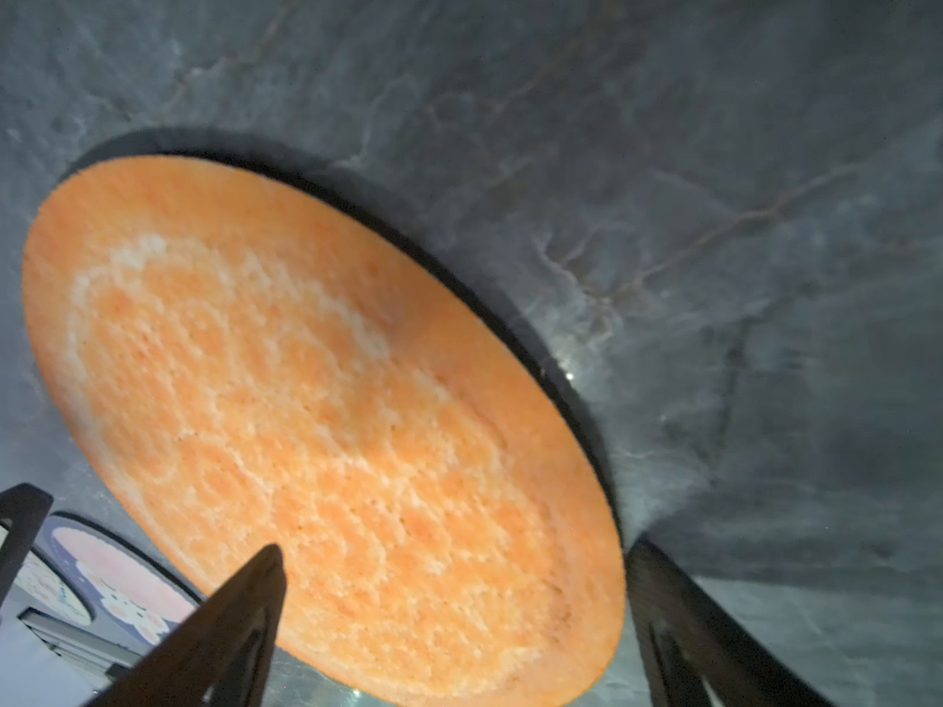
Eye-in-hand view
Prompt: Estimate how far the orange coaster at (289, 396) sits to the left or right of the gripper tips. No need to be exact. Reply in plain English.
Response: The lateral shift required before the jaws line up with the orange coaster is 43 mm to the left.

Prompt: how much further forward from fingertips to the orange coaster
No need to be exact. Reply in plain English.
Response: Looking down the gripper's axis, the fingertips are behind the orange coaster by 24 mm.

